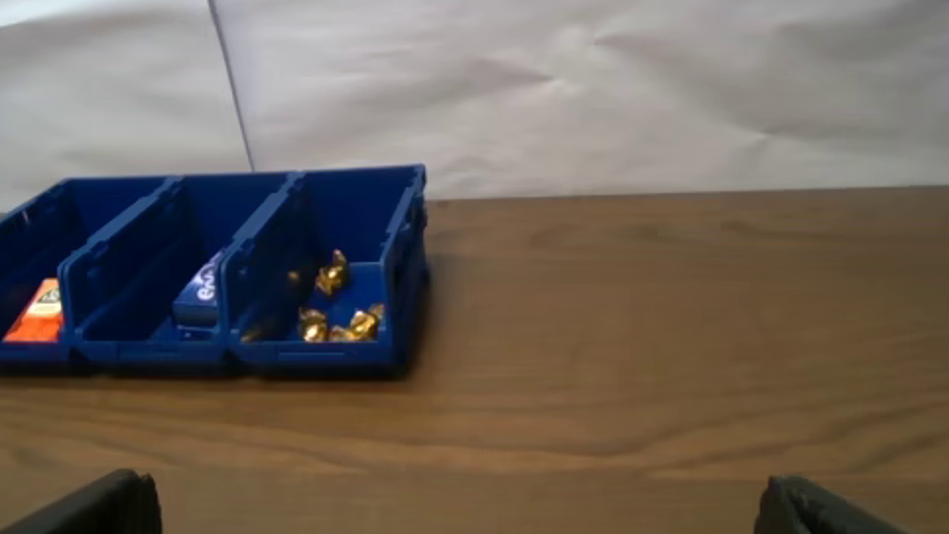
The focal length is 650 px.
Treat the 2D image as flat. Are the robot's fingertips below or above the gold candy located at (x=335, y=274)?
Below.
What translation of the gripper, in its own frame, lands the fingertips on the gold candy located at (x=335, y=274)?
10.4 centimetres left; 15.3 centimetres down; 35.5 centimetres forward.
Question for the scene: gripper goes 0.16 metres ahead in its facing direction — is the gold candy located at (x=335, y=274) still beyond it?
Yes.
